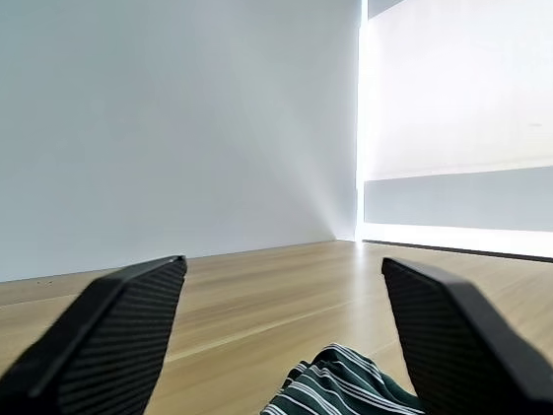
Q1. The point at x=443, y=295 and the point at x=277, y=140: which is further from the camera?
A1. The point at x=277, y=140.

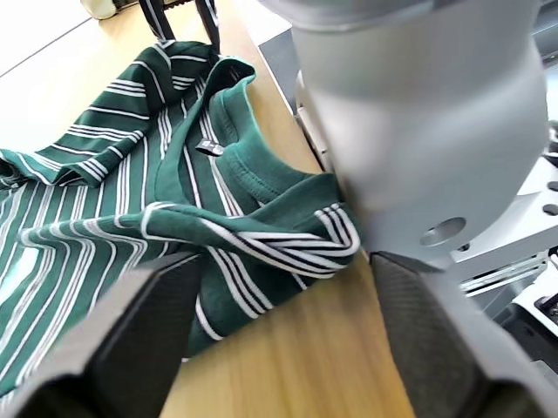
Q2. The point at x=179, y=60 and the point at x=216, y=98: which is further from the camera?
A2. The point at x=179, y=60.

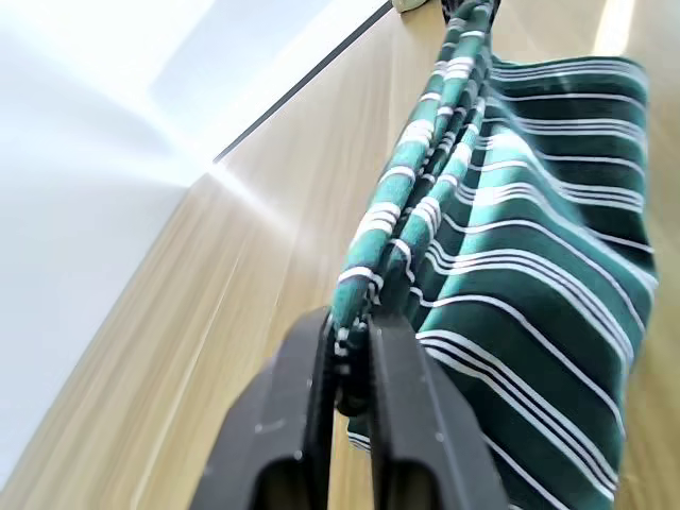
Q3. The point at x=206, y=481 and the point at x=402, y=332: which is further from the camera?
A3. The point at x=402, y=332.

